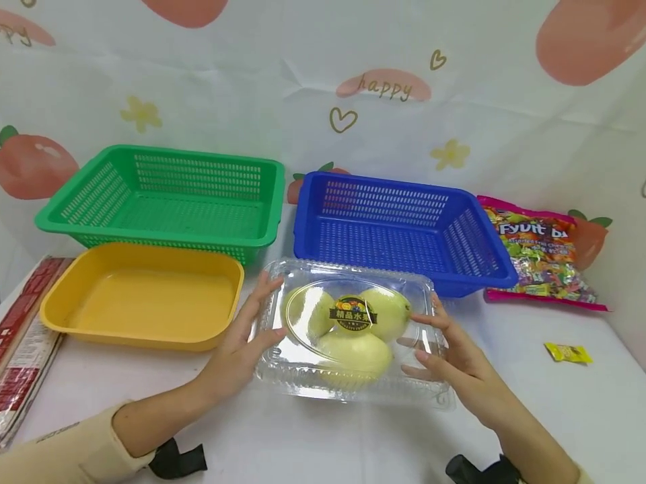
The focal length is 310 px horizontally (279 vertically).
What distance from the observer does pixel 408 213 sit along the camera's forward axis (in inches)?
27.06

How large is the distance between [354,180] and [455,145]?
20.6 centimetres

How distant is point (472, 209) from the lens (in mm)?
618

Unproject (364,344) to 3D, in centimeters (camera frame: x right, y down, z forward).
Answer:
(4.6, 12.8, 35.3)

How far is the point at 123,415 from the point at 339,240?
455mm

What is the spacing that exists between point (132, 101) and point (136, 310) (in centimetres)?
40.9

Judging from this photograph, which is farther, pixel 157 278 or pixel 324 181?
pixel 324 181

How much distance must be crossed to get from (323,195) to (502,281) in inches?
14.17

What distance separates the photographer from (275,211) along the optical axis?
518 mm

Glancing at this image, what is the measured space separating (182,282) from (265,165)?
0.293 meters

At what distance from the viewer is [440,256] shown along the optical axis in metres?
0.642

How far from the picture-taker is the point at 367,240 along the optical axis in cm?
64.8

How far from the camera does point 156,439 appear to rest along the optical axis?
0.284m

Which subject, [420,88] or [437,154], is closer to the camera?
[420,88]

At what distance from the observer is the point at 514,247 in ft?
1.999

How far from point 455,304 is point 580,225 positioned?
14.05 inches

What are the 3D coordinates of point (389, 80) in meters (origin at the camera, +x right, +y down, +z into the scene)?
(0.108, -0.294, 0.520)

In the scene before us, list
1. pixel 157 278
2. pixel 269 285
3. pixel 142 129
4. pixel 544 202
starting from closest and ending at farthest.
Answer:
pixel 269 285 < pixel 157 278 < pixel 142 129 < pixel 544 202

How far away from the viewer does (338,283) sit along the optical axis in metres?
0.374

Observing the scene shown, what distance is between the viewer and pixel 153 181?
642 millimetres

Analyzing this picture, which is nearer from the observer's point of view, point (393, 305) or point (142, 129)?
point (393, 305)

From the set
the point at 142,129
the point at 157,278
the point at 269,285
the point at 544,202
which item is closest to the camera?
the point at 269,285

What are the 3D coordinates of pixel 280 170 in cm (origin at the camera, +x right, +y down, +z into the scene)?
(-8.4, -15.8, 61.7)
